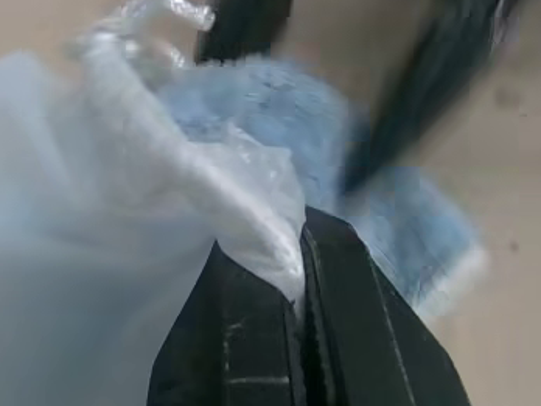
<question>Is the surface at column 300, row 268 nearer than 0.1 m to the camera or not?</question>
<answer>yes</answer>
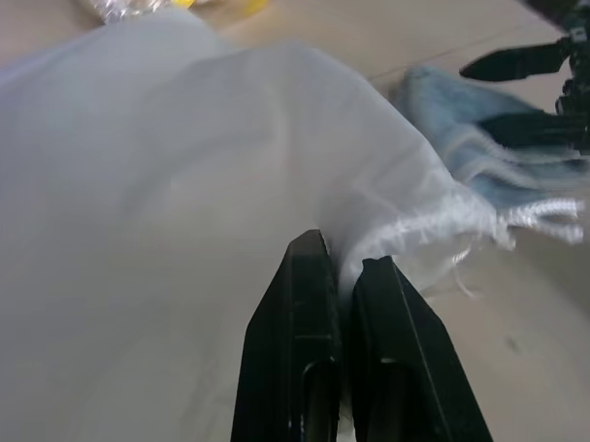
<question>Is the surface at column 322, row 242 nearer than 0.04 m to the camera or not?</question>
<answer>no</answer>
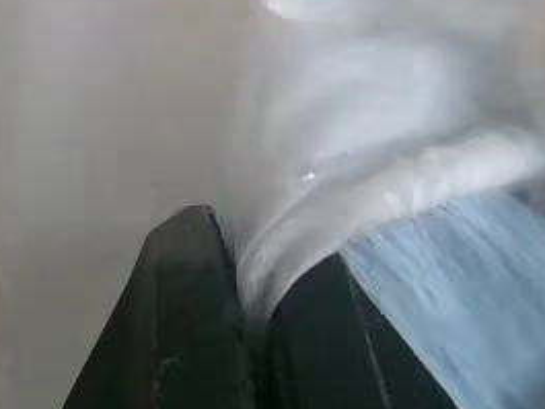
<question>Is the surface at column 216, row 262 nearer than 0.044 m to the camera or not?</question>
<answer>no</answer>
